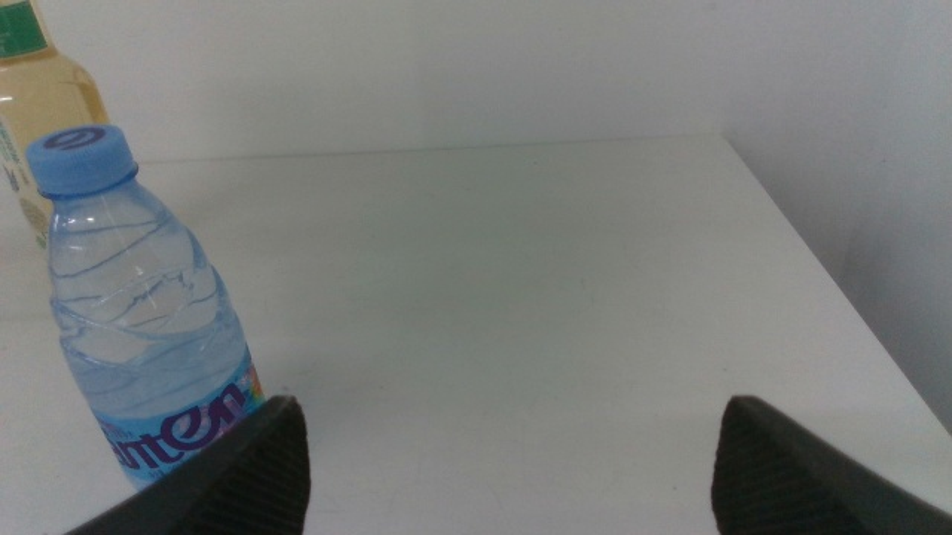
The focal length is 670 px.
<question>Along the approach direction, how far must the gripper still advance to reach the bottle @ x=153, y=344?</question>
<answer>approx. 12.3 cm</answer>
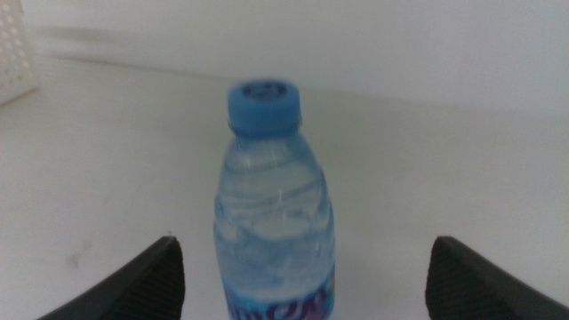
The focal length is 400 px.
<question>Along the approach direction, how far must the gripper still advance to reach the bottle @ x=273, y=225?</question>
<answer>approx. 6.1 cm</answer>
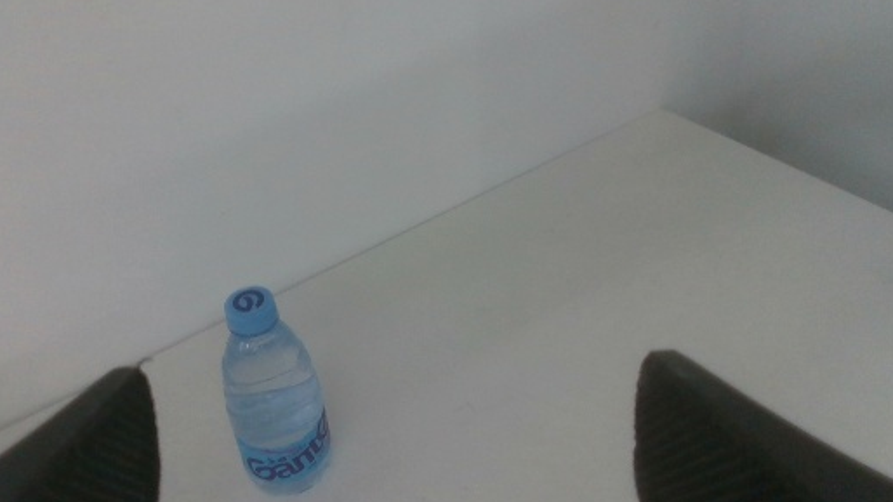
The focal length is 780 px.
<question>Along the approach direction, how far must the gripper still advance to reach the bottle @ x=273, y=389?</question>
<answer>approx. 32.0 cm</answer>
